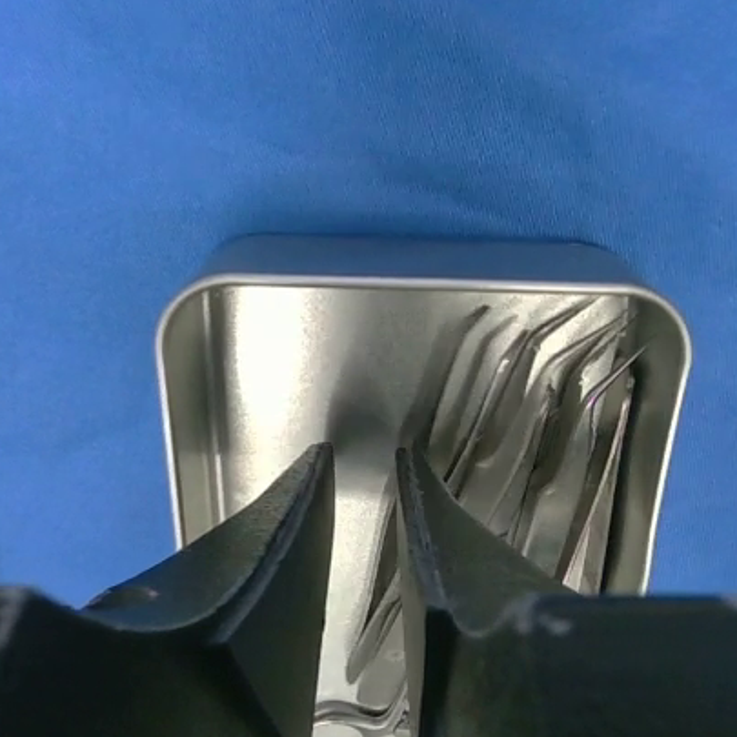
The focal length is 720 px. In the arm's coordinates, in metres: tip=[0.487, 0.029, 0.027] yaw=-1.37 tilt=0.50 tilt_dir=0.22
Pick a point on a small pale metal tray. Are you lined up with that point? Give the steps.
Small pale metal tray: at (304, 341)
Going straight down, the gripper lands at: (368, 449)
Gap right in the picture: about -0.012 m
Gap up in the picture: about 0.025 m
Picture right, in the arm's axes = (cos(yaw), sin(yaw)) = (cos(-1.37), sin(-1.37)) = (0.199, -0.980)
Picture up, in the arm's axes = (-sin(yaw), cos(yaw)) = (0.980, 0.199)
Move = gap right * picture right + gap up * picture up = -0.012 * (0.199, -0.980) + 0.025 * (0.980, 0.199) = (0.022, 0.017) m
Target = tip + move = (0.487, 0.029) + (0.022, 0.017) = (0.509, 0.046) m
Length of the move = sqrt(0.022^2 + 0.017^2) = 0.028 m
Lined up (within 0.02 m)? 0.028 >= 0.02, so no
